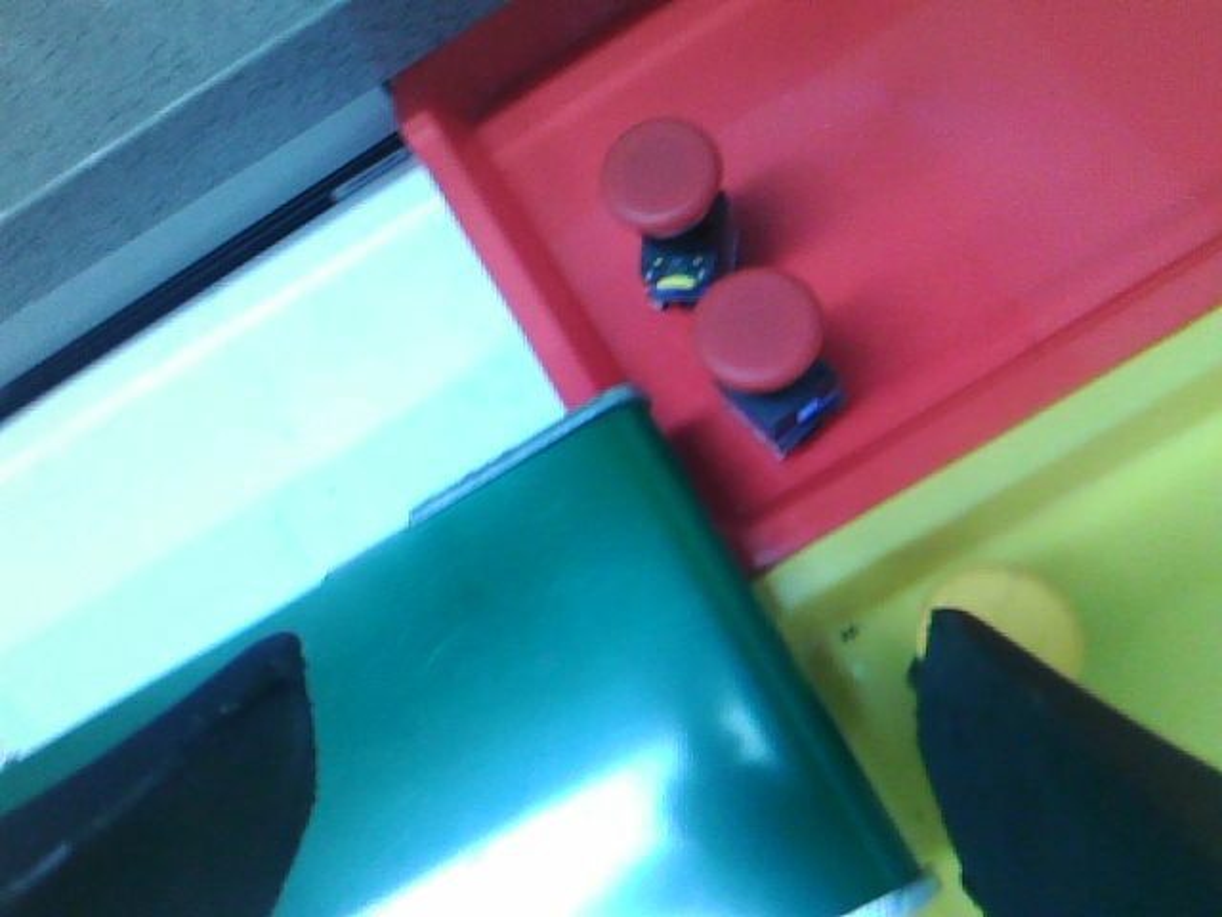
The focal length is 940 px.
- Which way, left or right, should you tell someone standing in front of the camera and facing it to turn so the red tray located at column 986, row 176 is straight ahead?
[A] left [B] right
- A
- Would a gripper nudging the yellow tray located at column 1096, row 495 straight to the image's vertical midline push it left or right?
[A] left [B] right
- A
